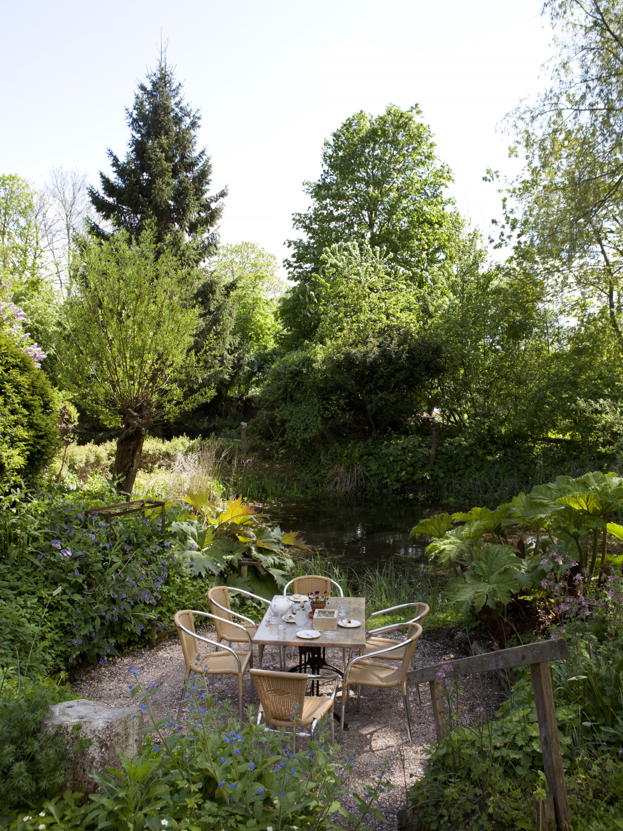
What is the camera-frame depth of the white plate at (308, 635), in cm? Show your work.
Opposite edges: (295, 634), (321, 634)
Real size across the view ≈ 17.2 cm
Apparent size = 321 − 295 = 26 px
Focal length ≈ 550 px
Distance from the camera = focal length × real size / apparent size = 550 × 17.2 / 26 = 363.8 cm
